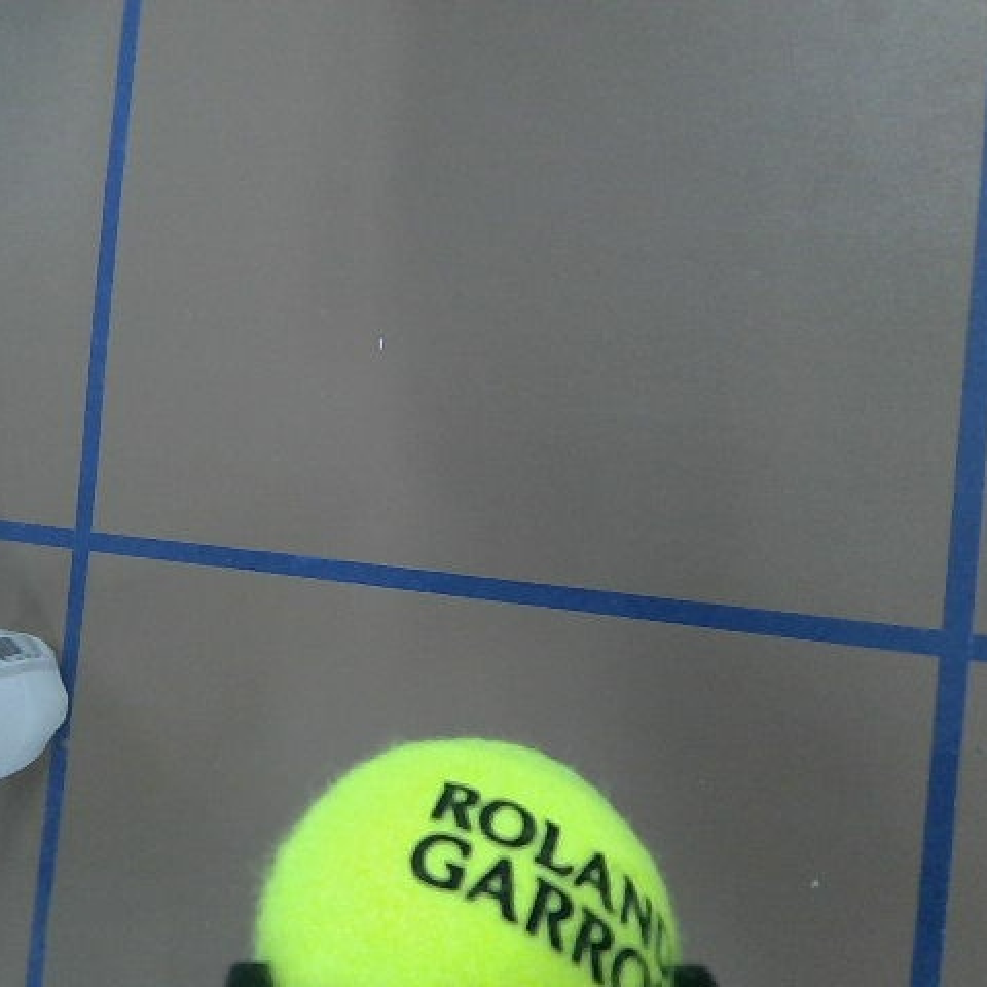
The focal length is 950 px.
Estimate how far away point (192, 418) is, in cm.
47.1
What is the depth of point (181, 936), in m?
0.46
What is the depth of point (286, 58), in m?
0.47
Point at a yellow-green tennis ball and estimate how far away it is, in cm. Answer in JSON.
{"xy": [461, 862], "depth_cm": 13.5}
